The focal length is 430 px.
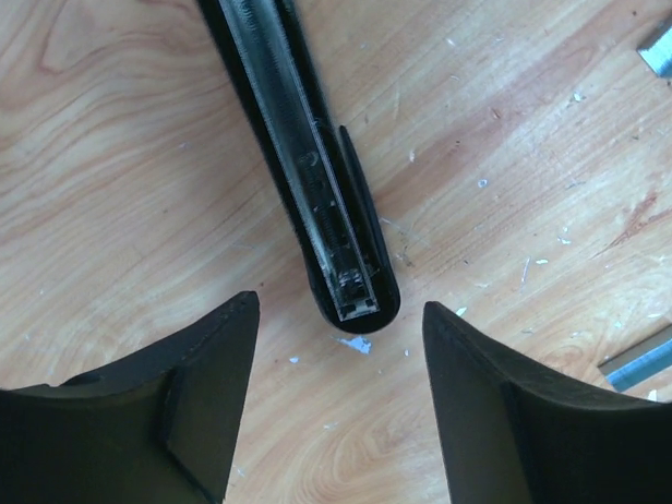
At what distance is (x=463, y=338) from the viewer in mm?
104

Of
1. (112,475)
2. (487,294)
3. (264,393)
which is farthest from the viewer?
(264,393)

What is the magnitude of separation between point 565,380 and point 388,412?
0.405 ft

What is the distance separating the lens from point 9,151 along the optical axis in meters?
0.150

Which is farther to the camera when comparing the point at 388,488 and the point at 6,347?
the point at 388,488

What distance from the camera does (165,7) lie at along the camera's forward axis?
131 mm

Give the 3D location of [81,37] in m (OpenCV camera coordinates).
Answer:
(-0.081, -0.068, 0.135)

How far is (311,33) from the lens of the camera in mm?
132

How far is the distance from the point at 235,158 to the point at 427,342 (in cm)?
9.1

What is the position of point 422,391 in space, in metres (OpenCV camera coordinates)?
(0.038, 0.061, 0.187)

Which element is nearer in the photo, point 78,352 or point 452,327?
point 452,327

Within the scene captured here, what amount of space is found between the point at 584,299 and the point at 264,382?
0.449ft

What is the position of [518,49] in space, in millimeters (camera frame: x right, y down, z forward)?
(57, -64, 132)

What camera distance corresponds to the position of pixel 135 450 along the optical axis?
0.066 metres

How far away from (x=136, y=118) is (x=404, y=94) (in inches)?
3.55

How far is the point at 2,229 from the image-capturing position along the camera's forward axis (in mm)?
162

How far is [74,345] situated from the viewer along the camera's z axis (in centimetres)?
18.2

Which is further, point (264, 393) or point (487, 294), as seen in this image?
point (264, 393)

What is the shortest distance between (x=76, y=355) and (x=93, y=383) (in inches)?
5.38

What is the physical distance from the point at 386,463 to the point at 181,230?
0.145m

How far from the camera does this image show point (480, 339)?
104mm

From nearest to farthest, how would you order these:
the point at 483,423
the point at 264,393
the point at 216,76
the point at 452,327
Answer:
1. the point at 483,423
2. the point at 452,327
3. the point at 216,76
4. the point at 264,393

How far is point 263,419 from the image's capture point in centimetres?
19.6
